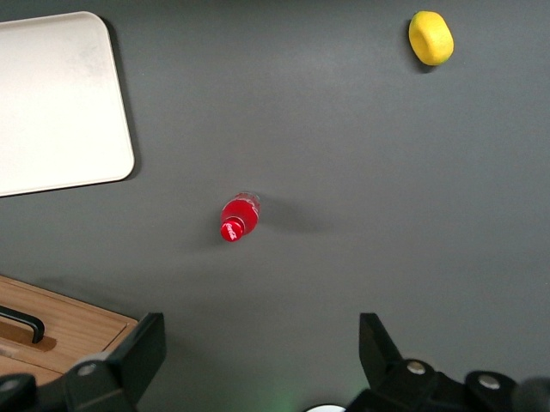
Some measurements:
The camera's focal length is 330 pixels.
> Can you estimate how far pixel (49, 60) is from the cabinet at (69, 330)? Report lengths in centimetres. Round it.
45
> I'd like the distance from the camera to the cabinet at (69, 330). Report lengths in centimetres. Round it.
54
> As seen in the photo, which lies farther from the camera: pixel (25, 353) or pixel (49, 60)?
pixel (49, 60)
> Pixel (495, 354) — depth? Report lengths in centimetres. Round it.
64
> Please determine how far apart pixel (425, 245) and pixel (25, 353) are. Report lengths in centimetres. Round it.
66
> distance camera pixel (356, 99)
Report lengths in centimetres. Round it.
56
